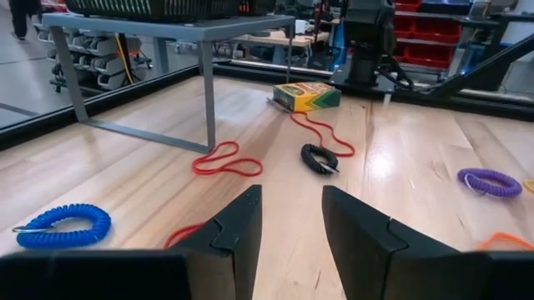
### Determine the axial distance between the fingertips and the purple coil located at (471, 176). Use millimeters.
The purple coil located at (471, 176) is 164 mm ahead.

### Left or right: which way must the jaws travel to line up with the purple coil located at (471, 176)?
Right, judging by the image.

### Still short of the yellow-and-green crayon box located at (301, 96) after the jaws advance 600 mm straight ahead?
no

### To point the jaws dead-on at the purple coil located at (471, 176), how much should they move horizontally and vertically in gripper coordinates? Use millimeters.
The alignment correction needed for the purple coil located at (471, 176) in the end effector's frame is 205 mm right and 66 mm down.

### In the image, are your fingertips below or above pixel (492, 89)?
In the image, the fingertips are below pixel (492, 89).

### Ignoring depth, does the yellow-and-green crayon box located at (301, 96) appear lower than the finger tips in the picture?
No.

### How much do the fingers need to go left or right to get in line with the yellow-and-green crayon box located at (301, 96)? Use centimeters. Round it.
Maybe 4 cm right.

